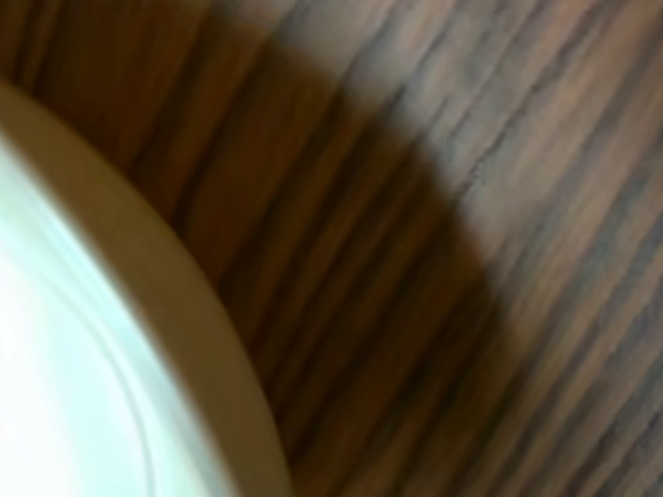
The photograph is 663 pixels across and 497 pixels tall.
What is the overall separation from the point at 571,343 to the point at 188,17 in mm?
72

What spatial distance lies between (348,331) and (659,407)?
4.5 centimetres

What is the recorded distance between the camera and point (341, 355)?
11.9cm

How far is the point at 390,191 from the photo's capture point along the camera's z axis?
11.2 centimetres

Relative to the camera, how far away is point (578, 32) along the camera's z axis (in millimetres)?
101

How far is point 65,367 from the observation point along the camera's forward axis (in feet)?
0.395

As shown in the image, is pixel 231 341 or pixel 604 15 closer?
pixel 604 15

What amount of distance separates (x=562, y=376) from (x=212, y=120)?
6.3 centimetres

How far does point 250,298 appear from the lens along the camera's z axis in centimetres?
12.1

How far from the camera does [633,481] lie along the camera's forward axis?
112mm

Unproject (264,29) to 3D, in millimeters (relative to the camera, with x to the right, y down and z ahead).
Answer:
(-10, -31, 111)

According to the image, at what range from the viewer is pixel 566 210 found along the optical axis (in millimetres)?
106

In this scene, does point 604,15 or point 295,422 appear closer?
point 604,15

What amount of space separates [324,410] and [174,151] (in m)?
0.047

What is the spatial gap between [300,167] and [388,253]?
0.018m

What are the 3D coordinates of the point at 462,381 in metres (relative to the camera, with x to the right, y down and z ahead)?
(0.019, 0.020, 0.115)

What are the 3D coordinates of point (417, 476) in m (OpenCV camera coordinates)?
(0.013, 0.036, 0.120)

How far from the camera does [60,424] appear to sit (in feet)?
0.404

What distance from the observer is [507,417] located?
11.5cm
